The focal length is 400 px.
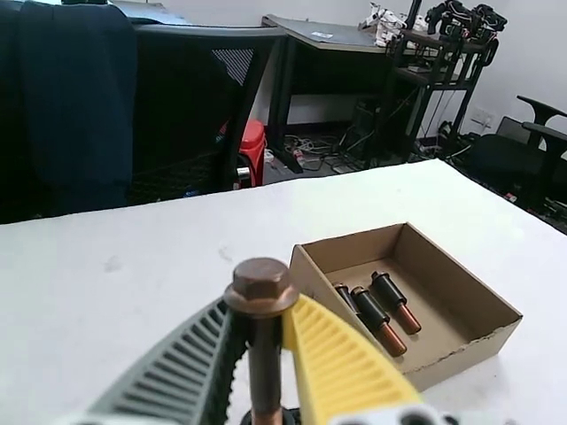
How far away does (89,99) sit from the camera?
1.417ft

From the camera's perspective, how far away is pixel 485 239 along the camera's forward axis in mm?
536

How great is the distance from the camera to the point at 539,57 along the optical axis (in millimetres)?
2146

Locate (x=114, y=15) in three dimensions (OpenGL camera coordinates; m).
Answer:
(-0.182, 0.214, -0.431)

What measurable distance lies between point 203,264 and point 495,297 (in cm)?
28.0

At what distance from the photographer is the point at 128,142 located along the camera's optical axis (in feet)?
1.586

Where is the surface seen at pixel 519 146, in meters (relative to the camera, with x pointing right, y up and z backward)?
(1.061, 0.308, -1.813)

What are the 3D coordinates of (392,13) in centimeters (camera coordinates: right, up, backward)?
(57.0, 106.8, -213.2)

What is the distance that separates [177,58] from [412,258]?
1.251 ft

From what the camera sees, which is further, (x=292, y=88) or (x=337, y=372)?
(x=292, y=88)

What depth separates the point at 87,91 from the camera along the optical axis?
0.428m

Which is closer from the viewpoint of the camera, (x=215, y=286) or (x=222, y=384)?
(x=222, y=384)

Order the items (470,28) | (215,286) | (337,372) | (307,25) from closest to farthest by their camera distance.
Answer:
(337,372) → (215,286) → (470,28) → (307,25)

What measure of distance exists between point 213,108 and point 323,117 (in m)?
1.876

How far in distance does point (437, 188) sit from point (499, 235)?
0.423 feet

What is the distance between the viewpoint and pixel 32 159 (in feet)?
1.443

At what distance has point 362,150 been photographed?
2.370m

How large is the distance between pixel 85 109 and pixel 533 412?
51.1cm

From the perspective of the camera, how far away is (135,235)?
43.0 cm

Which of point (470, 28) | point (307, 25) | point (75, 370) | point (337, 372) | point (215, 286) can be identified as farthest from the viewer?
point (307, 25)

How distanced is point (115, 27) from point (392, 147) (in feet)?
6.955

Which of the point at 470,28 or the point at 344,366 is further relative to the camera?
the point at 470,28

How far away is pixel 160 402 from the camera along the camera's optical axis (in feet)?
0.257
